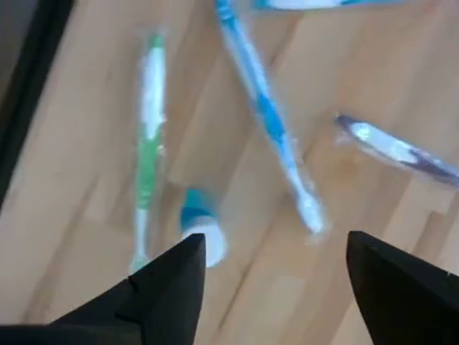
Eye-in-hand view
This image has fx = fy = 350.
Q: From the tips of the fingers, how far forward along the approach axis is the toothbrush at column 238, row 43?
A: 16.7 centimeters
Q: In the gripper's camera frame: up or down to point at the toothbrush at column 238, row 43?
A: up
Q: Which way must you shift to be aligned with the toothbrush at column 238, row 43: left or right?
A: left
